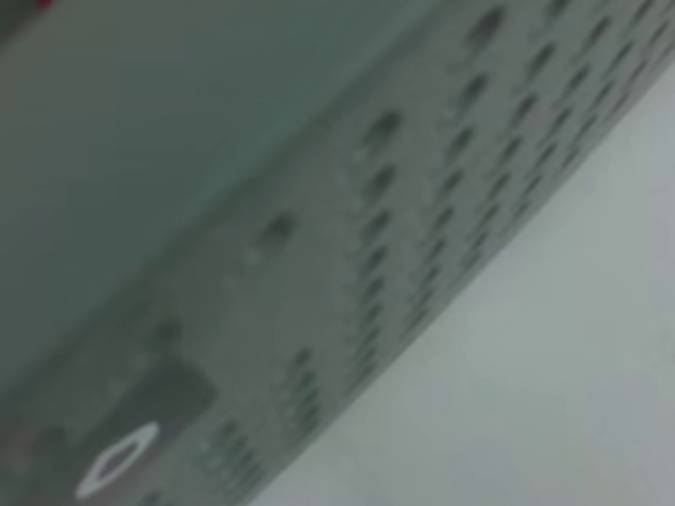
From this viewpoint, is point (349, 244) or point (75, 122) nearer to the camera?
point (75, 122)

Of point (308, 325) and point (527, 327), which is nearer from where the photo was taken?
point (308, 325)

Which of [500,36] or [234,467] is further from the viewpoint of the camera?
[234,467]

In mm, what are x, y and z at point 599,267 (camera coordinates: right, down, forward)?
(43, 2, 207)

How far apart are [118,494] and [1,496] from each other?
0.087ft

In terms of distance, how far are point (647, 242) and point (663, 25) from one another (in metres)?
0.059

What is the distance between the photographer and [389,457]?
0.199 metres

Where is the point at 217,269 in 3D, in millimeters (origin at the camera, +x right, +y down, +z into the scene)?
(-7, 1, 78)

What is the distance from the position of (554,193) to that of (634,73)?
1.23 inches

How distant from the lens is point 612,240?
20.8 centimetres

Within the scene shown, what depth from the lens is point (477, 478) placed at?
7.80 inches

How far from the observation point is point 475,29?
0.085 m

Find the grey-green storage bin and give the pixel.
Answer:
[279,162]

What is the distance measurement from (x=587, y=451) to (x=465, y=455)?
0.019 metres

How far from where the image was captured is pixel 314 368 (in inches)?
5.24

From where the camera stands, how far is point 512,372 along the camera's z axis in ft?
0.665

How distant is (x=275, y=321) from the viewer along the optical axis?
0.102 meters

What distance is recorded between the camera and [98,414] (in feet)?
0.270
